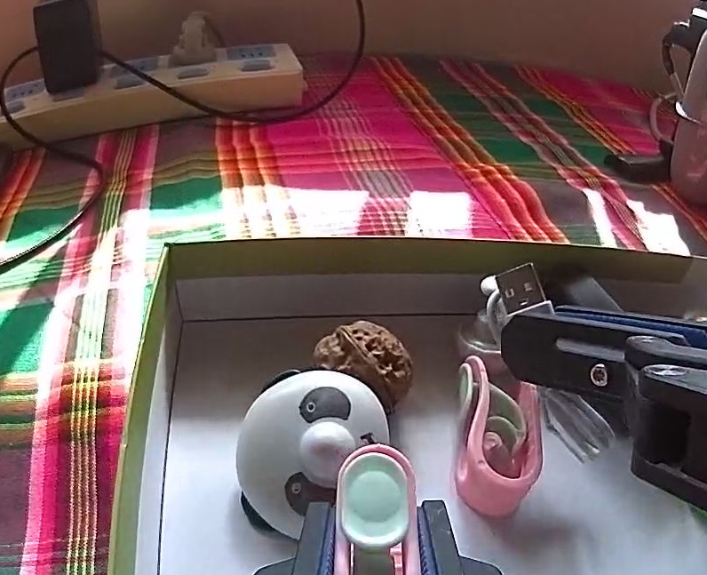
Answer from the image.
Between point [459, 500] and point [436, 251], the greater distance from the camera belongs to point [436, 251].
By my estimate, point [608, 348] is 117 millimeters from the camera.
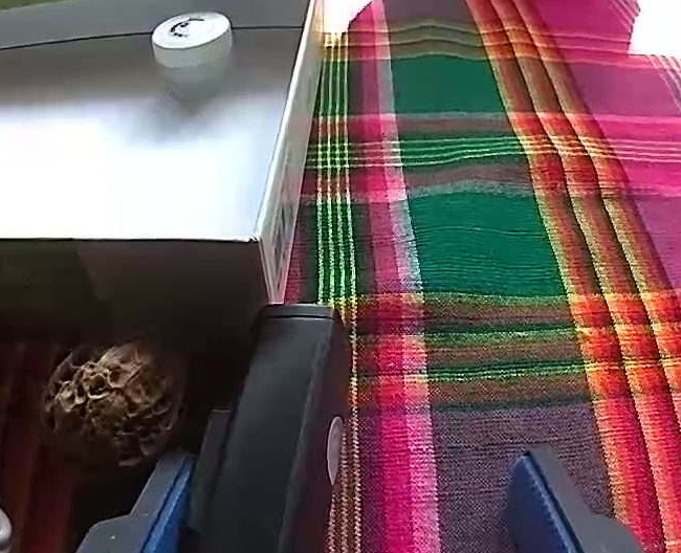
Between point [117, 531] and point [127, 291], the greater distance from the camera belongs to point [127, 291].
By my estimate, point [336, 222] is 169 millimeters from the camera.
